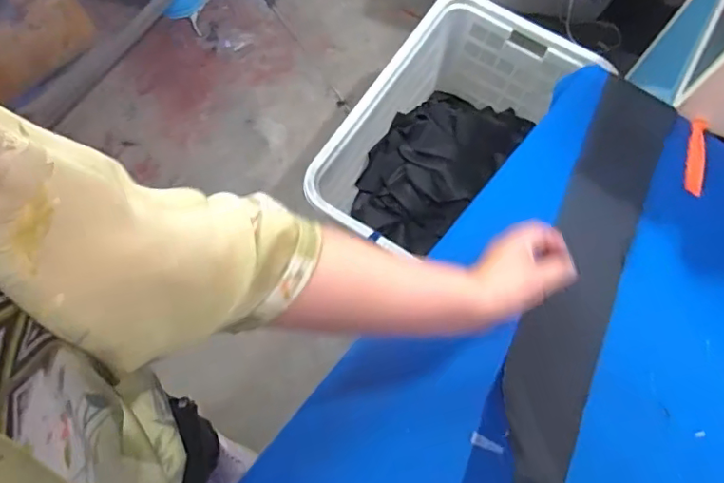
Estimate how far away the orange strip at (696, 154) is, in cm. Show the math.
Edges: (702, 120), (692, 196)
True span ~ 9.6 cm
Apparent span = sqrt((702 - 692)**2 + (196 - 120)**2) = 77 px
Focal length ~ 540 px
Distance = focal length * true span / apparent span = 540 * 9.6 / 77 = 67.3 cm
